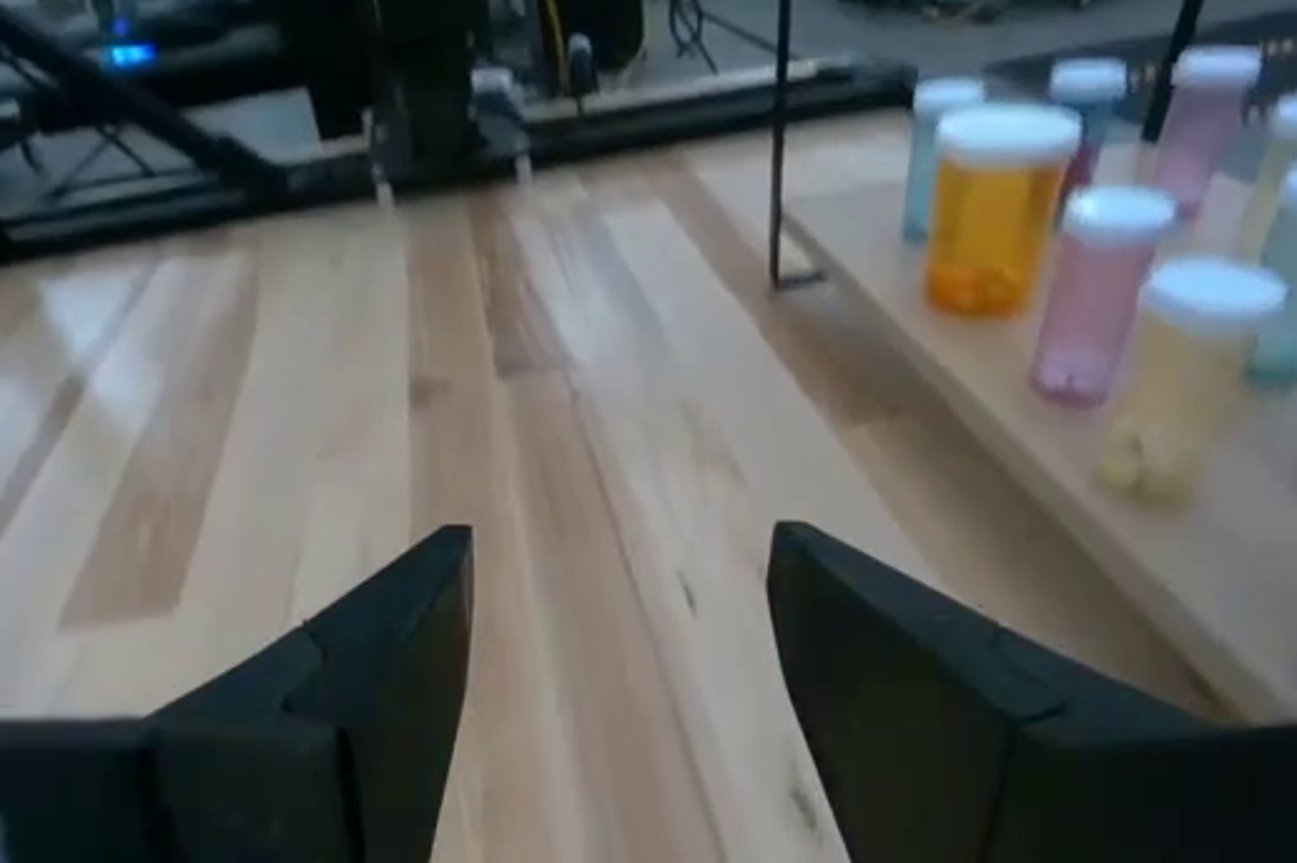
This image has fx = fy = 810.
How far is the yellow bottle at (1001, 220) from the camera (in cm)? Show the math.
True size ≈ 7.5 cm
Endpoints: (992, 315), (1012, 105)
Size in the image = √((1012 - 992)² + (315 - 105)²) = 211 px
Depth = focal length · true size / size in the image = 810 · 7.5 / 211 = 28.8 cm
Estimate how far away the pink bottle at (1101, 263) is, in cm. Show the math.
True size ≈ 6.7 cm
Endpoints: (1051, 399), (1131, 185)
Size in the image = √((1131 - 1051)² + (399 - 185)²) = 228 px
Depth = focal length · true size / size in the image = 810 · 6.7 / 228 = 23.8 cm
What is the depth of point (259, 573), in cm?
30.8
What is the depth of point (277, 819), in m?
0.05
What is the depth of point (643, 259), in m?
0.49
